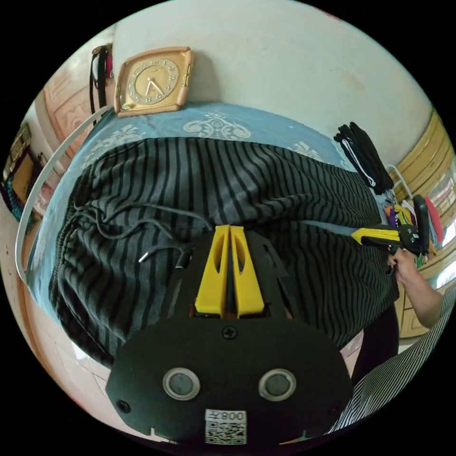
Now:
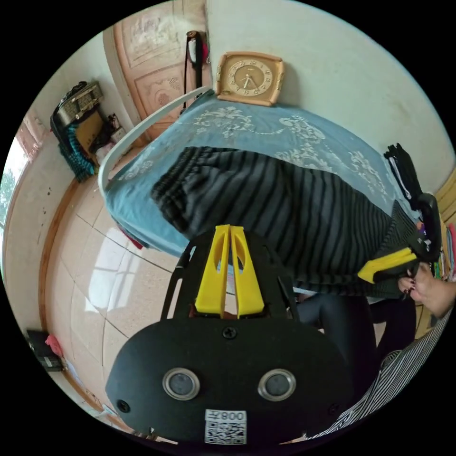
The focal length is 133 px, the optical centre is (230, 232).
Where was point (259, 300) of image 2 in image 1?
on the gripper
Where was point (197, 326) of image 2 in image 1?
on the gripper
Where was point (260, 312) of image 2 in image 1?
on the gripper
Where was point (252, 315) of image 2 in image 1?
on the gripper
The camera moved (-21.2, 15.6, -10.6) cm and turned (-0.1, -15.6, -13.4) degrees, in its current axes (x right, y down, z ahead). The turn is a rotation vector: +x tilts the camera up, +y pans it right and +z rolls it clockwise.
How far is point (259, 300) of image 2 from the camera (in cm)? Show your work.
In image 1: it moves with the camera, so can't triangulate
Estimated depth ≈ 6.5 cm
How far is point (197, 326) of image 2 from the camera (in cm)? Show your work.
In image 1: it moves with the camera, so can't triangulate
Estimated depth ≈ 4.9 cm
